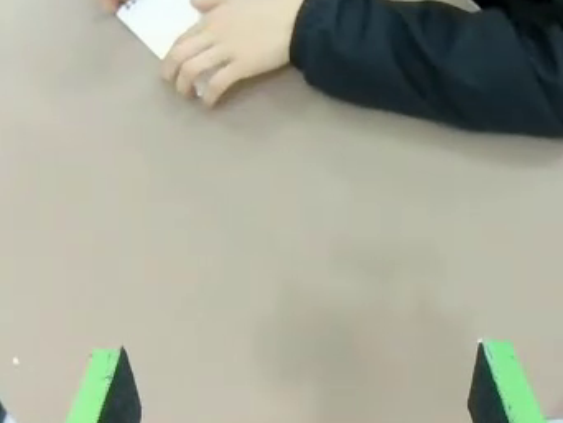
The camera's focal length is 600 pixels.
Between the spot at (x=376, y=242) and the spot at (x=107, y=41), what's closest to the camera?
spot at (x=376, y=242)
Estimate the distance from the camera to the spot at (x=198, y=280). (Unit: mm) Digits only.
513
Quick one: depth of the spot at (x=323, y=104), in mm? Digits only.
525
